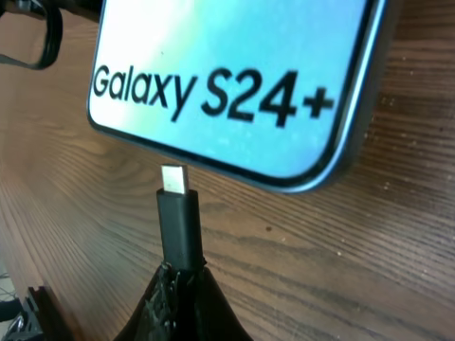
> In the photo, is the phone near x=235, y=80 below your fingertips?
No
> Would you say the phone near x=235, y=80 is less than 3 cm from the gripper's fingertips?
No
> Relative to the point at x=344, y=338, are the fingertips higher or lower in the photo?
Higher
